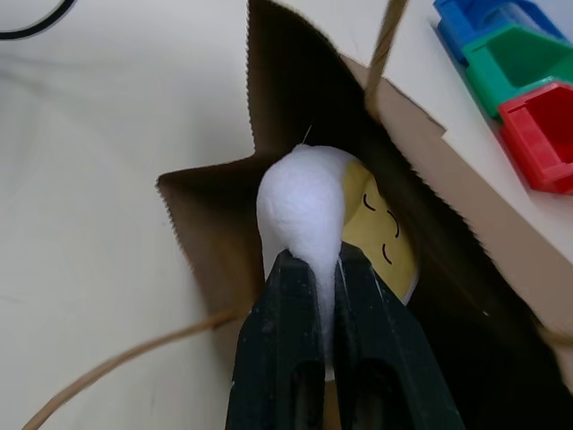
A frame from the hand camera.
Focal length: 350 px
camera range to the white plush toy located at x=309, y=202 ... 8.4 cm.
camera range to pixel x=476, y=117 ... 46.0 cm.
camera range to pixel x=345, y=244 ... 8.8 cm.
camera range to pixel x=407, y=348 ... 6.0 cm.
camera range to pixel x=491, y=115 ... 46.8 cm.
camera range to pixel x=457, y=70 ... 51.4 cm.
